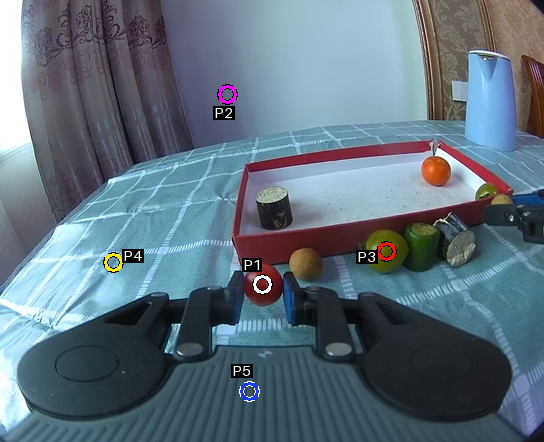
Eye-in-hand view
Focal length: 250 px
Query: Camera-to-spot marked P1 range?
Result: about 14.0 centimeters
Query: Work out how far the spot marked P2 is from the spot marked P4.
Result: about 114.8 centimeters
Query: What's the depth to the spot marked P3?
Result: about 17.5 centimeters
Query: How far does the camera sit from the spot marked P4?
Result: about 25.9 centimeters
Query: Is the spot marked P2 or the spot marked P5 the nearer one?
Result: the spot marked P5
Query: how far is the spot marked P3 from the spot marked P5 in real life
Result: about 16.0 centimeters
